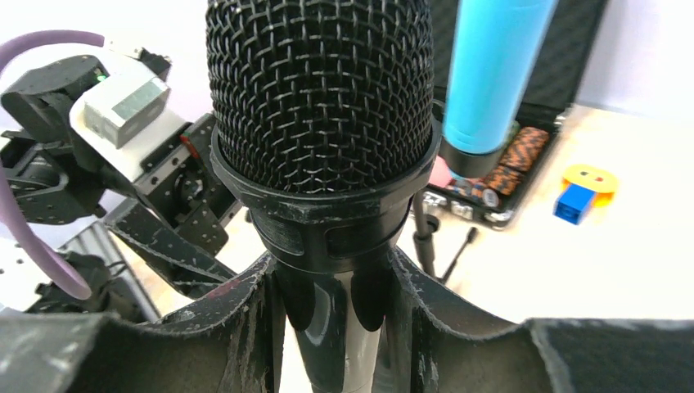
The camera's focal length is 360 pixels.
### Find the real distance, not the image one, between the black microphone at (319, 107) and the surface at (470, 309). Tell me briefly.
Somewhere around 5.5 centimetres.

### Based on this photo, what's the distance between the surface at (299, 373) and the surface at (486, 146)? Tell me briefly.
Looks like 37.3 centimetres.

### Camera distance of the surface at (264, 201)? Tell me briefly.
8.0 centimetres or so.

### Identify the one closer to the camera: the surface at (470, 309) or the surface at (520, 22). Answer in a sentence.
The surface at (470, 309) is nearer.

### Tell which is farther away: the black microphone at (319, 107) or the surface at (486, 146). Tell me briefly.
the surface at (486, 146)

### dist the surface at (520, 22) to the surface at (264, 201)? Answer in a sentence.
The distance is about 11.1 centimetres.

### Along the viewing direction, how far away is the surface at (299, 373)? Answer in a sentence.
The depth is 43.1 centimetres.

